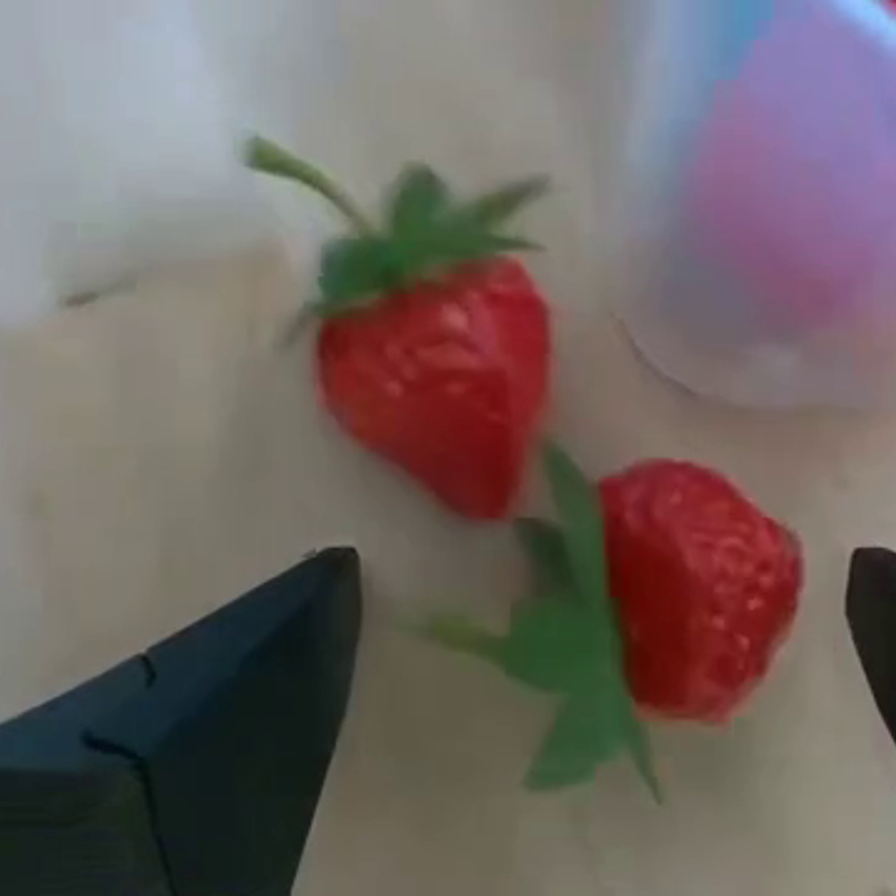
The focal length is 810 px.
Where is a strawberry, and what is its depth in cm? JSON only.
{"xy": [708, 561], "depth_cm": 9.3}
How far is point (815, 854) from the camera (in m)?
0.11
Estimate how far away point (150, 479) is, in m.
0.11
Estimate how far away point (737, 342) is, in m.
0.13
